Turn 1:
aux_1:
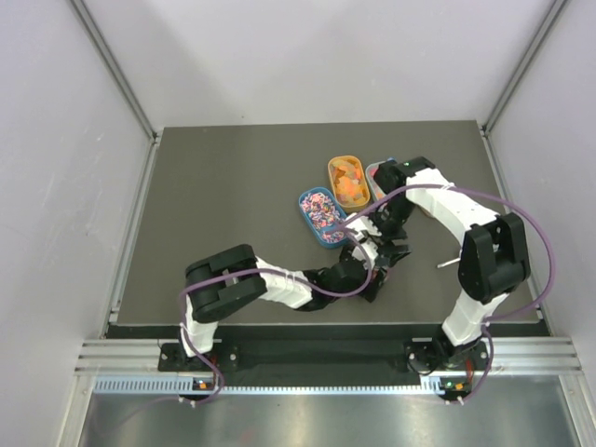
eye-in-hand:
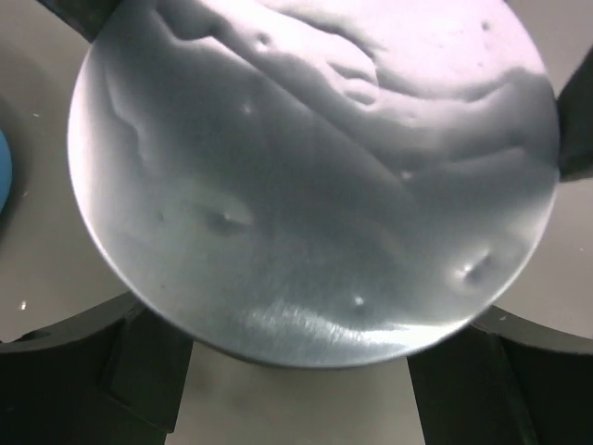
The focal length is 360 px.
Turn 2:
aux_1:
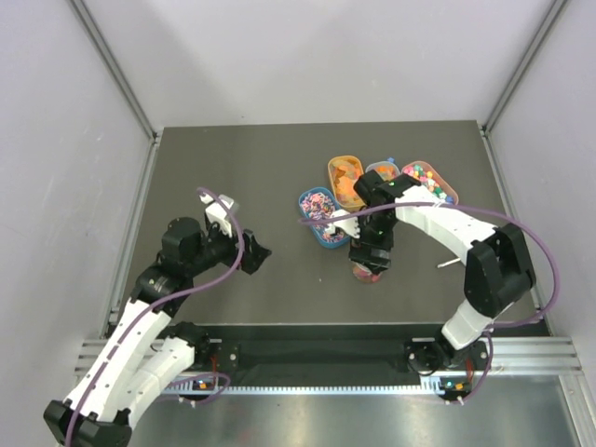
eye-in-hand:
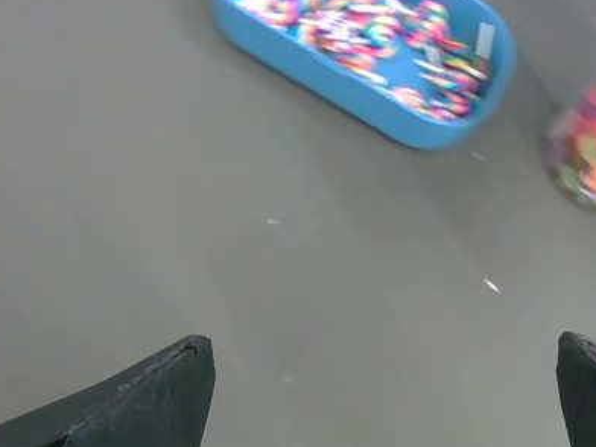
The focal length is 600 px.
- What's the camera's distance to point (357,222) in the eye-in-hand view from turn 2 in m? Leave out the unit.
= 0.368
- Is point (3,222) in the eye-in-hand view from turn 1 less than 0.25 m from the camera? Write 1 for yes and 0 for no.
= 1
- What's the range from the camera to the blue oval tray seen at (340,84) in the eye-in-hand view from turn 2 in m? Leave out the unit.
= 0.363
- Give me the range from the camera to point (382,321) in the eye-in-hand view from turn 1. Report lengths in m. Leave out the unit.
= 0.056
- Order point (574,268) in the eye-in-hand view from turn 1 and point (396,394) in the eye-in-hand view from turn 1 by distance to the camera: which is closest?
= point (396,394) in the eye-in-hand view from turn 1
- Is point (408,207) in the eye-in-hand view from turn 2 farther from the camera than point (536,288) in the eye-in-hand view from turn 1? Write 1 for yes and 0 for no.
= 1
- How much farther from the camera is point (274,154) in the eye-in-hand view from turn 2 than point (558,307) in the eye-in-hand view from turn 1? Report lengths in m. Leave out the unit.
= 0.220
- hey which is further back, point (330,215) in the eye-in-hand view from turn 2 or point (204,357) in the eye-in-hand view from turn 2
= point (330,215) in the eye-in-hand view from turn 2
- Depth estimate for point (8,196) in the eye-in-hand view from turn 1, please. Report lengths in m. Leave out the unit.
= 0.133
